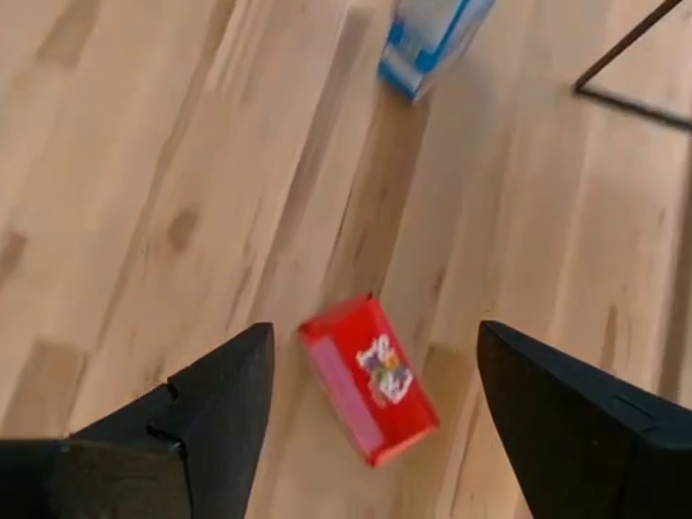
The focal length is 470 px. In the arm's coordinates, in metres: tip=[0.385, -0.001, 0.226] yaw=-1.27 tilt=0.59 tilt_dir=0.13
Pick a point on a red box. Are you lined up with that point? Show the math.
Red box: pixel (381, 402)
Where the gripper would land: (336, 353)
Gap right in the image ≈ 0.021 m
Gap up in the image ≈ -0.022 m
Image right, in the arm's axes = (cos(yaw), sin(yaw)) = (cos(-1.27), sin(-1.27)) = (0.296, -0.955)
Image up, in the arm's axes = (-sin(yaw), cos(yaw)) = (0.955, 0.296)
Move = gap right × image right + gap up × image up = 0.021 × (0.296, -0.955) + (-0.022) × (0.955, 0.296) = (-0.015, -0.027) m
Target = tip + move = (0.385, -0.001) + (-0.015, -0.027) = (0.370, -0.028) m
Distance to move = √((-0.015)² + (-0.027)²) = 0.031 m
Lined up (within 0.02 m)? 0.031 ≥ 0.02, so no
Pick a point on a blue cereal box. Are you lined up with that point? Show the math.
Blue cereal box: pixel (436, 23)
Where the gripper would land: (336, 353)
Gap right in the image ≈ 0.066 m
Gap up in the image ≈ 0.204 m
Image right, in the arm's axes = (cos(yaw), sin(yaw)) = (cos(-1.27), sin(-1.27)) = (0.296, -0.955)
Image up, in the arm's axes = (-sin(yaw), cos(yaw)) = (0.955, 0.296)
Move = gap right × image right + gap up × image up = 0.066 × (0.296, -0.955) + 0.204 × (0.955, 0.296) = (0.214, -0.003) m
Target = tip + move = (0.385, -0.001) + (0.214, -0.003) = (0.599, -0.004) m
Distance to move = √(0.214² + (-0.003)²) = 0.214 m
Lined up (within 0.02 m)? 0.214 ≥ 0.02, so no
